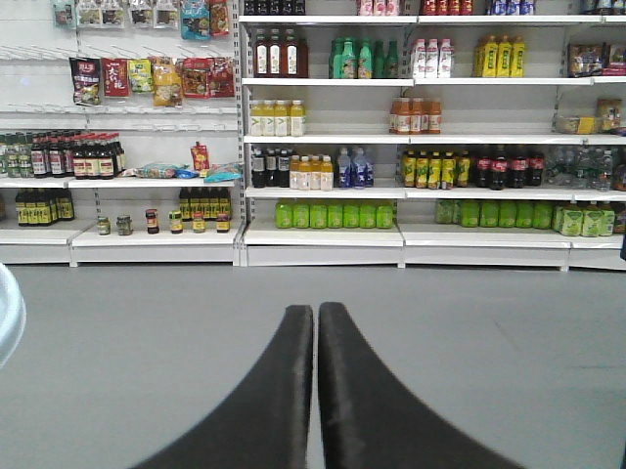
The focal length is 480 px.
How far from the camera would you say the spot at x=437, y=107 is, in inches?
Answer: Around 104 inches.
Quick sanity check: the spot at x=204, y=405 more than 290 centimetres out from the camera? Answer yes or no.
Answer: No.
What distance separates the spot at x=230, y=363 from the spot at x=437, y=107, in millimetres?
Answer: Somewhere around 1730 millimetres.
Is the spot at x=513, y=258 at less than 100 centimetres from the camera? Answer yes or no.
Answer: No.
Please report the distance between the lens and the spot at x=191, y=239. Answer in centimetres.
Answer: Looks like 265 centimetres.
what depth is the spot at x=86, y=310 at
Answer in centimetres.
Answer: Estimated at 218 centimetres.
